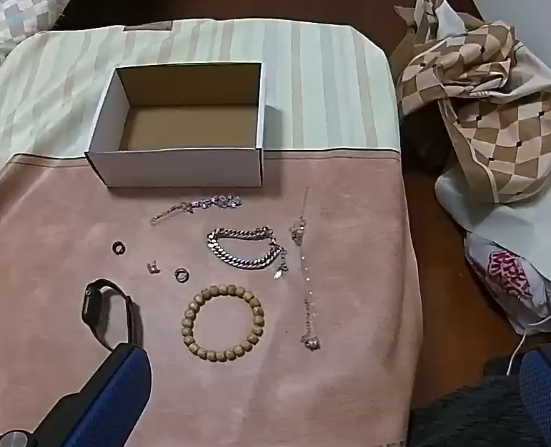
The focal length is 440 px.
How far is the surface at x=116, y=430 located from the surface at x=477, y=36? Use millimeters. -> The surface at x=116, y=430 and the surface at x=477, y=36 are 927 millimetres apart.
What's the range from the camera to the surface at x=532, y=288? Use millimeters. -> The z-distance from the camera to the surface at x=532, y=288 is 676 millimetres.
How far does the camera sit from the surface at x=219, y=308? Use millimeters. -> Along the camera's viewing axis, the surface at x=219, y=308 is 412 millimetres out.
